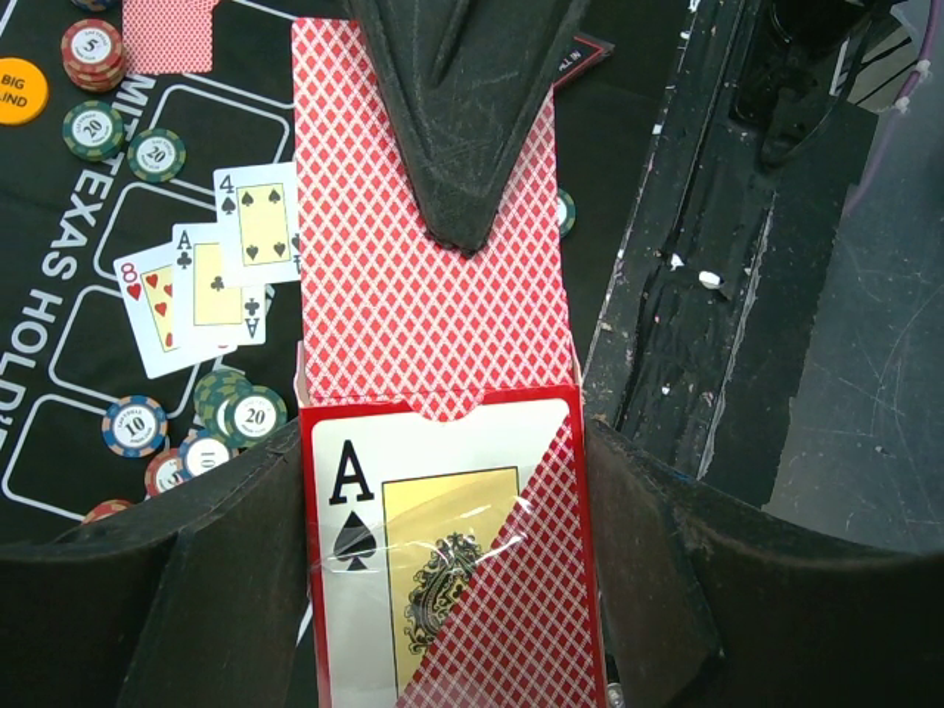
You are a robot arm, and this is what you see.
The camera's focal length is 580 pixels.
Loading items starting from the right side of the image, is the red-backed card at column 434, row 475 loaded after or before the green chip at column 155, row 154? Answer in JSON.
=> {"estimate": "before"}
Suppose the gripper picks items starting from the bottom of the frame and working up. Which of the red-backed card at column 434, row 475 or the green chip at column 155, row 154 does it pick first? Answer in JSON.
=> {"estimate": "the red-backed card"}
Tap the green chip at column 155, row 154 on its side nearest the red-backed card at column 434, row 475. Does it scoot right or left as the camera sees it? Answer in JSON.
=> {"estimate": "left"}
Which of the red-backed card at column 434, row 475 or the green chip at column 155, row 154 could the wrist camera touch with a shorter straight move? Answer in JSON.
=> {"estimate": "the red-backed card"}
